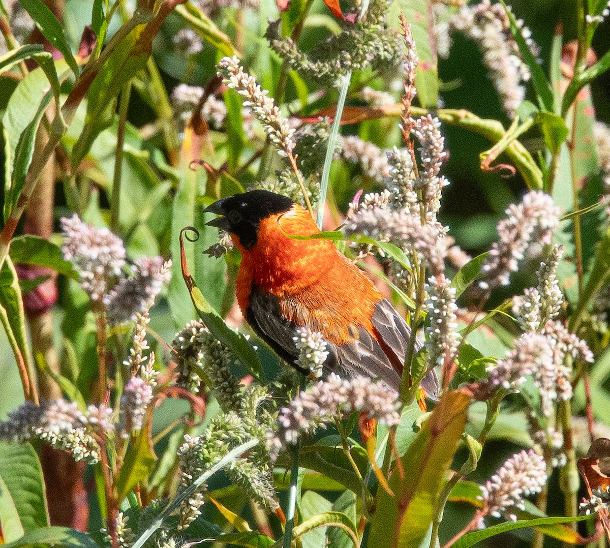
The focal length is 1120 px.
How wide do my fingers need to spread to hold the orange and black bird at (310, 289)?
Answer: From the image, the width of the orange and black bird at (310, 289) is estimated at 47 mm.
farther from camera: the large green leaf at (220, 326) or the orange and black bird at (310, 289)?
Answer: Out of the large green leaf at (220, 326) and the orange and black bird at (310, 289), the one further from the camera is the orange and black bird.
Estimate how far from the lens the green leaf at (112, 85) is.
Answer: The camera sees the green leaf at (112, 85) at a depth of 381 mm.
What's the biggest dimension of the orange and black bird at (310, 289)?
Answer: Taking its longest dimension, the orange and black bird at (310, 289) measures about 117 mm.
